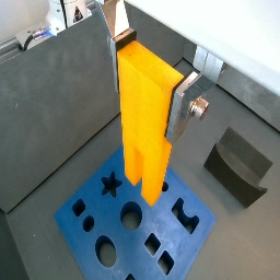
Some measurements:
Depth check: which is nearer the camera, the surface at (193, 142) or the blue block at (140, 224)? It looks like the blue block at (140, 224) is nearer.
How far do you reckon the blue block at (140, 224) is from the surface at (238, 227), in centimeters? I'd say 22.4 centimeters.
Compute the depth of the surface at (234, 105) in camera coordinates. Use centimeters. Estimated at 54.0 centimeters.
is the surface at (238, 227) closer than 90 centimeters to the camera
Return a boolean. True
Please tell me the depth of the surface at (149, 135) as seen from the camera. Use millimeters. Depth: 154 millimeters.
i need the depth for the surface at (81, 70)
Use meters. Roughly 0.438 meters from the viewpoint.
